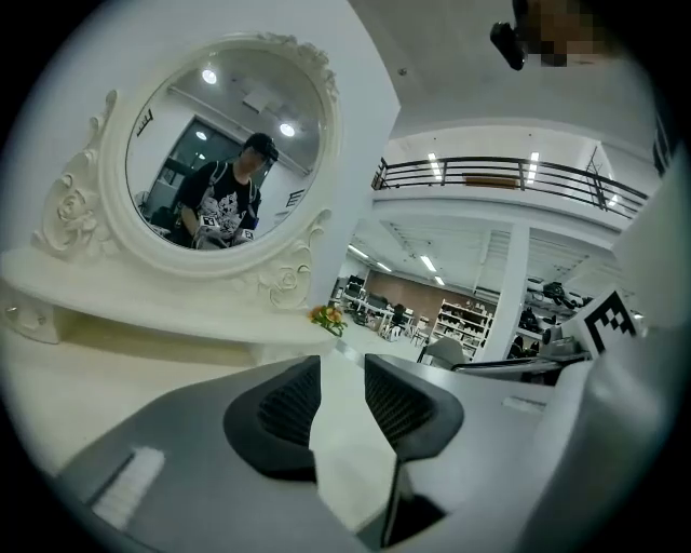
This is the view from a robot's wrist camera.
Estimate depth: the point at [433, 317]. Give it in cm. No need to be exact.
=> It's about 449 centimeters away.
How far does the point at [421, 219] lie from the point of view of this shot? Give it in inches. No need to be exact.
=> 99 inches or so.
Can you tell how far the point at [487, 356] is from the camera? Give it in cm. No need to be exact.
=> Depth: 137 centimeters.
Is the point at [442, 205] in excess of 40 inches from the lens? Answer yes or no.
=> yes
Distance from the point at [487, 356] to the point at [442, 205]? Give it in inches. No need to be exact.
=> That's roughly 84 inches.
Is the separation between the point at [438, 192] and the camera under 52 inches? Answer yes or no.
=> no
